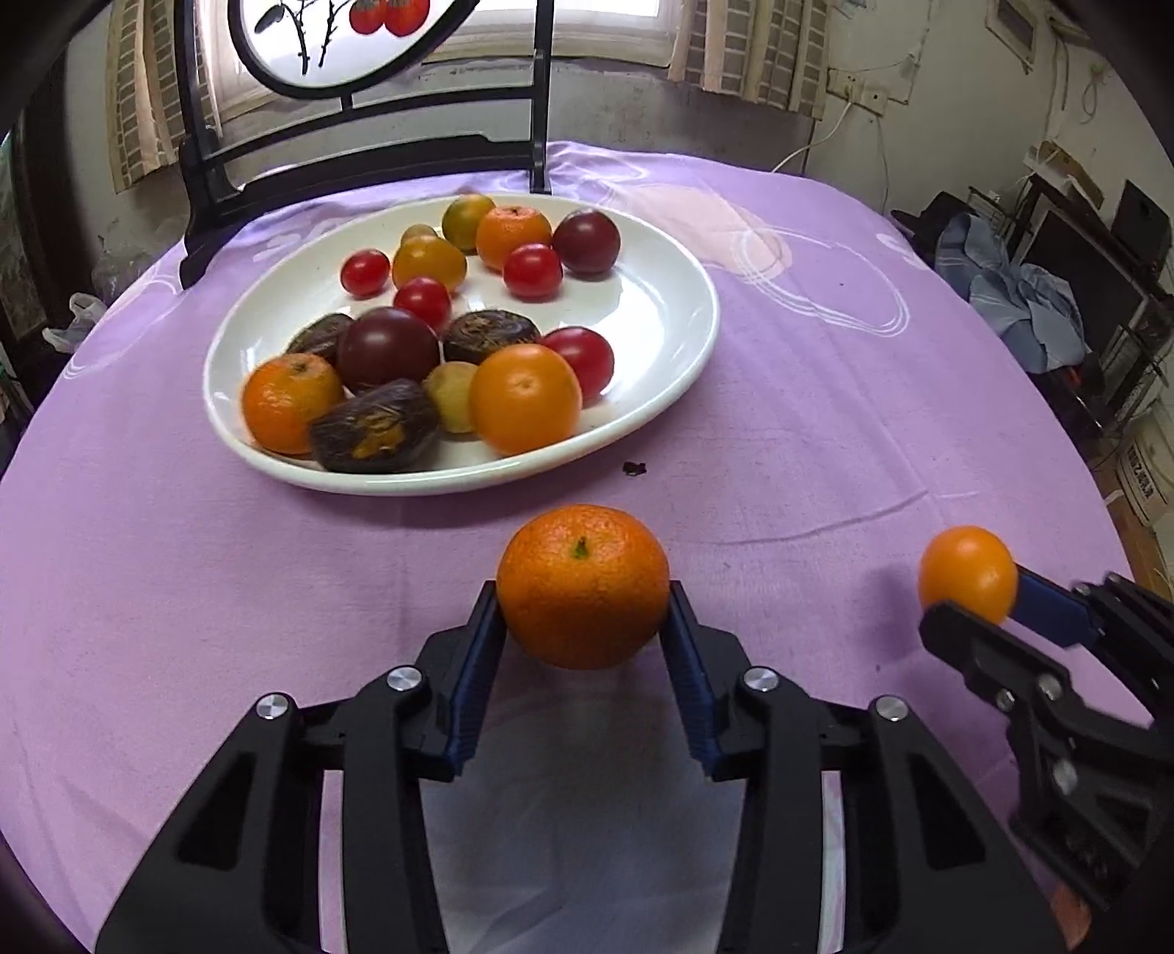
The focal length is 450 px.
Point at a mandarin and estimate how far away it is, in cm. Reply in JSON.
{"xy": [584, 585], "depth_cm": 9.8}
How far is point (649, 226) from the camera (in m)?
0.237
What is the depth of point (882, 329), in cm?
24.9
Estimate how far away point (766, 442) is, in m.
0.186
